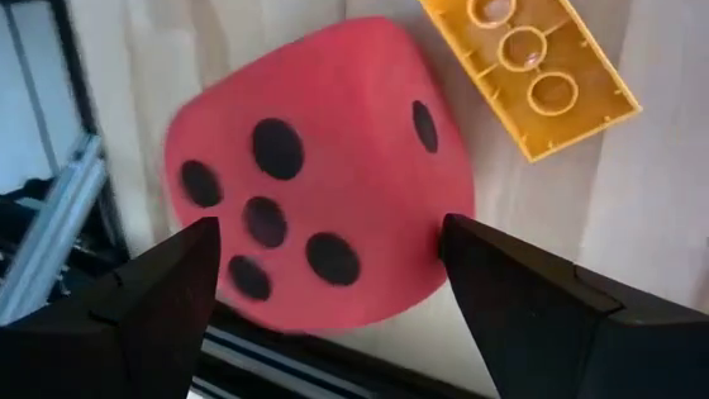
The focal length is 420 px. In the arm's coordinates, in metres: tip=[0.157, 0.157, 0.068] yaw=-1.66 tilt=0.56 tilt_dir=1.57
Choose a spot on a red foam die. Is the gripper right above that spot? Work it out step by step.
Red foam die: pixel (317, 196)
Spot straight below the gripper: (341, 238)
Offset right in the picture ≈ -0.006 m
Offset up in the picture ≈ 0.012 m
Picture right, in the arm's axes = (cos(yaw), sin(yaw)) = (cos(-1.66), sin(-1.66)) = (-0.089, -0.996)
Picture up, in the arm's axes = (-sin(yaw), cos(yaw)) = (0.996, -0.089)
Move = offset right * picture right + offset up * picture up = -0.006 * (-0.089, -0.996) + 0.012 * (0.996, -0.089) = (0.012, 0.005) m
New position = tip + move = (0.157, 0.157) + (0.012, 0.005) = (0.169, 0.162) m
Distance to move = sqrt(0.012^2 + 0.005^2) = 0.013 m
Lined up (within 0.02 m)? 0.013 < 0.02, so yes
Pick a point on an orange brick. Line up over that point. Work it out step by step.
Orange brick: pixel (528, 63)
Spot straight below the gripper: (341, 238)
Offset right in the picture ≈ 0.031 m
Offset up in the picture ≈ 0.041 m
Picture right, in the arm's axes = (cos(yaw), sin(yaw)) = (cos(-1.66), sin(-1.66)) = (-0.089, -0.996)
Picture up, in the arm's axes = (-sin(yaw), cos(yaw)) = (0.996, -0.089)
Move = offset right * picture right + offset up * picture up = 0.031 * (-0.089, -0.996) + 0.041 * (0.996, -0.089) = (0.038, -0.035) m
New position = tip + move = (0.157, 0.157) + (0.038, -0.035) = (0.195, 0.122) m
Distance to move = sqrt(0.038^2 + (-0.035)^2) = 0.052 m
Lined up before the move (within 0.02 m)? 0.052 >= 0.02, so no
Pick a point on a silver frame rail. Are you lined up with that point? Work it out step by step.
Silver frame rail: pixel (38, 259)
Spot straight below the gripper: (341, 238)
Offset right in the picture ≈ -0.212 m
Offset up in the picture ≈ -0.093 m
Picture right, in the arm's axes = (cos(yaw), sin(yaw)) = (cos(-1.66), sin(-1.66)) = (-0.089, -0.996)
Picture up, in the arm's axes = (-sin(yaw), cos(yaw)) = (0.996, -0.089)
Move = offset right * picture right + offset up * picture up = -0.212 * (-0.089, -0.996) + (-0.093) * (0.996, -0.089) = (-0.074, 0.219) m
New position = tip + move = (0.157, 0.157) + (-0.074, 0.219) = (0.083, 0.376) m
Distance to move = sqrt((-0.074)^2 + 0.219^2) = 0.231 m
Lined up (within 0.02 m)? 0.231 >= 0.02, so no
